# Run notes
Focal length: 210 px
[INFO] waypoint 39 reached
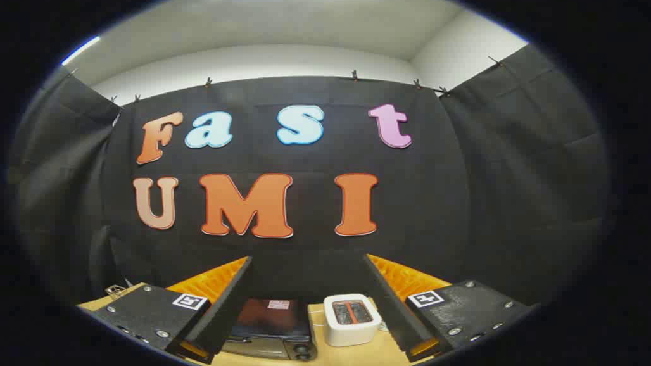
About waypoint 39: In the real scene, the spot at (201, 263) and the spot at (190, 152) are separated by 22.3 inches, point to point.
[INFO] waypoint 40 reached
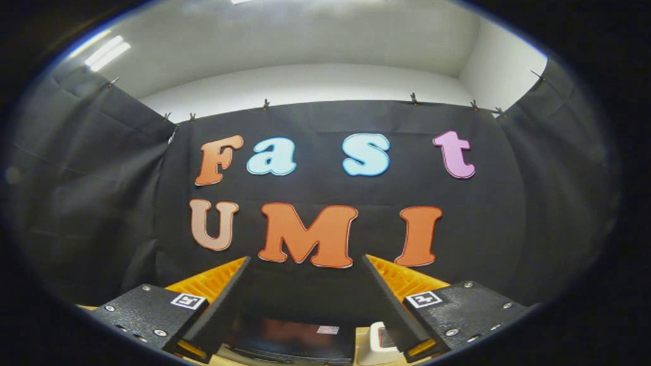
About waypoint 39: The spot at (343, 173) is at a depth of 33.3 inches.
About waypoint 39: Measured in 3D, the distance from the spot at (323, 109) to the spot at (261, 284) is 35.7 inches.
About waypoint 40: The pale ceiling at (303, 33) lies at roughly 64.9 inches from the camera.
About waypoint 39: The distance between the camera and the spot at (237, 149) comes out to 32.0 inches.
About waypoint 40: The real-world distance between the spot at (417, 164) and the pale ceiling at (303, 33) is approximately 79.2 inches.
